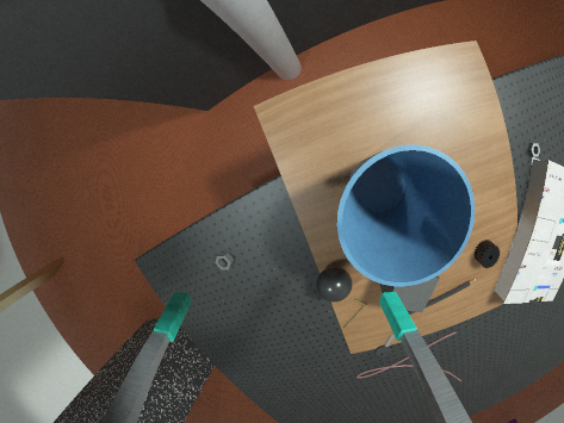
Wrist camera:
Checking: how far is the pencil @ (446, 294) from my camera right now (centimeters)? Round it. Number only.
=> 24
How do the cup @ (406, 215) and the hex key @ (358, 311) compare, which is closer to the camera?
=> cup
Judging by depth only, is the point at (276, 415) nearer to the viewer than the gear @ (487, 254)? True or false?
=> false
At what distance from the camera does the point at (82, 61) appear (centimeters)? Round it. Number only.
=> 25
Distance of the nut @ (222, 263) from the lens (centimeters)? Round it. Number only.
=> 29
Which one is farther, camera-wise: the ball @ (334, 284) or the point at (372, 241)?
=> ball @ (334, 284)
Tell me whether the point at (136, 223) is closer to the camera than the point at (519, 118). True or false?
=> false
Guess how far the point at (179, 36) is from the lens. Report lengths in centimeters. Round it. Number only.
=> 36
